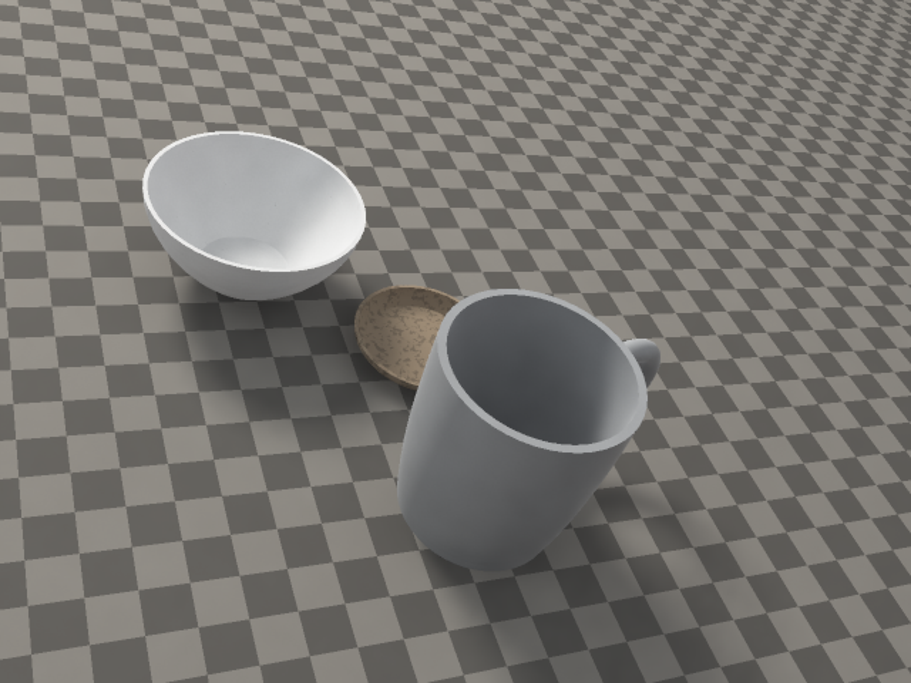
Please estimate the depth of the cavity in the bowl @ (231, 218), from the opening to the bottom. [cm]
4.1 centimeters.
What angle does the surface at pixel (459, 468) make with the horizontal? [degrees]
88°.
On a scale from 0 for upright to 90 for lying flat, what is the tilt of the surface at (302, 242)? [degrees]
43°.
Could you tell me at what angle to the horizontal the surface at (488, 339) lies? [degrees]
88°.
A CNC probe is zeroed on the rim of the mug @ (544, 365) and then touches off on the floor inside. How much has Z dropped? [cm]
8.0 centimeters.
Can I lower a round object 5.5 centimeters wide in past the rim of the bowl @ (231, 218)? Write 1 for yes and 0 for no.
1
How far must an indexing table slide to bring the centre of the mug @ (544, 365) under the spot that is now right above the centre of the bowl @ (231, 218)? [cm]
15.8 centimeters.
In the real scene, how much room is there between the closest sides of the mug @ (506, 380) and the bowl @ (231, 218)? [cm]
7.0 centimeters.
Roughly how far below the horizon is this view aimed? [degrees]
42°.
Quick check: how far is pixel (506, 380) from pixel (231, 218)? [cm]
16.4 centimeters.
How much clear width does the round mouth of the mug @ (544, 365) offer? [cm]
7.4 centimeters.
